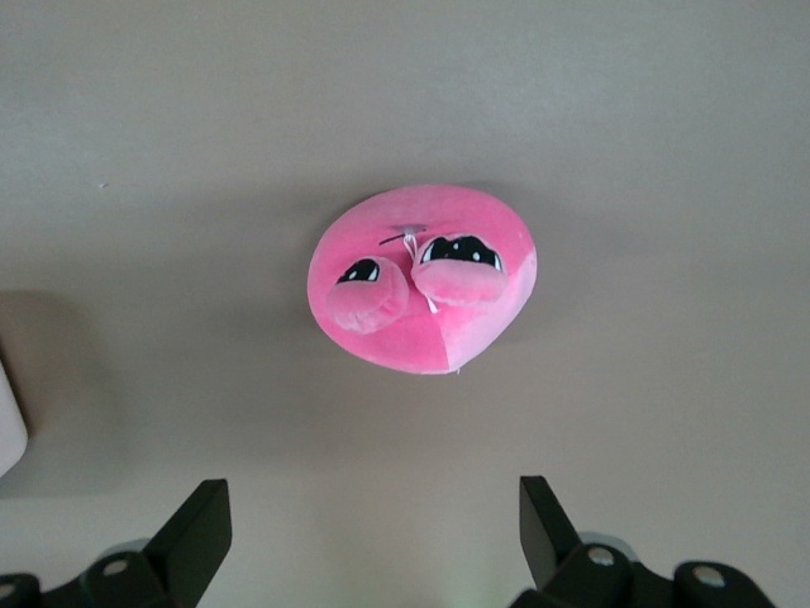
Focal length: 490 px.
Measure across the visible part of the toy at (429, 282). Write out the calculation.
Real size: about 14.8 cm
Edges: (354, 206), (490, 343)
Size in pixels = sqrt((490 - 354)^2 + (343 - 206)^2) = 193 px
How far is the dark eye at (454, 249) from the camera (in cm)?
31.0
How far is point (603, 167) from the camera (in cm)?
43.4
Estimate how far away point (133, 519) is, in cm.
59.3
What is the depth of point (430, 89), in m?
0.420
